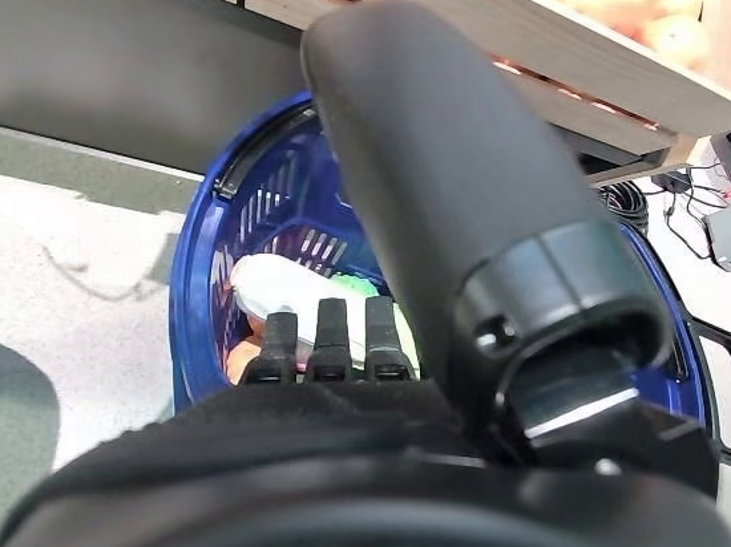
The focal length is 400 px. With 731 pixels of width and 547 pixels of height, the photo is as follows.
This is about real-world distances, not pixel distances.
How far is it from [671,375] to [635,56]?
11.13 inches

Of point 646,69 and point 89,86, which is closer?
point 646,69

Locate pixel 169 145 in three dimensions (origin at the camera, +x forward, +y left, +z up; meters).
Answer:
(0.562, 0.271, 0.179)

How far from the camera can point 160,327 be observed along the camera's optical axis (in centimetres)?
52.4

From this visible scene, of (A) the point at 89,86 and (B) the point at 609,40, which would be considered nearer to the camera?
(B) the point at 609,40

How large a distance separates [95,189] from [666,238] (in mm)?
1210

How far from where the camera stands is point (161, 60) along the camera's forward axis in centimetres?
41.0

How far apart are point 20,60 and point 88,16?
0.136m

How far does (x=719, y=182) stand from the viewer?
1215 mm

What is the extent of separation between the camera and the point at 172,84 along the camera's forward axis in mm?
442

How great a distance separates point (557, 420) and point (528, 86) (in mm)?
381

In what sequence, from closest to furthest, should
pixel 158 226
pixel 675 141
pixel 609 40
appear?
pixel 609 40 → pixel 675 141 → pixel 158 226

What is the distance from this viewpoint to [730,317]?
38.14 inches

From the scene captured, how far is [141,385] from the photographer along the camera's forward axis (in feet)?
1.612

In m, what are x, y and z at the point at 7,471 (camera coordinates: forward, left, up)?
(0.418, 0.370, -0.206)

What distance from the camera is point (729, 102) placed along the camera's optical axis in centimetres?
32.2

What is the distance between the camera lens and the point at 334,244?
49.6 cm

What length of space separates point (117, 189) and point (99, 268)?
124 mm

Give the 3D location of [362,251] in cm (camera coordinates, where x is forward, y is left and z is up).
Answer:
(50.3, 0.3, 2.8)

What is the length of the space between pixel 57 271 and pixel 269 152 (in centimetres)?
37.3

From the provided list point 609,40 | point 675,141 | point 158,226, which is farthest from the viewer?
point 158,226

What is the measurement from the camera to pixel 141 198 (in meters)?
0.581
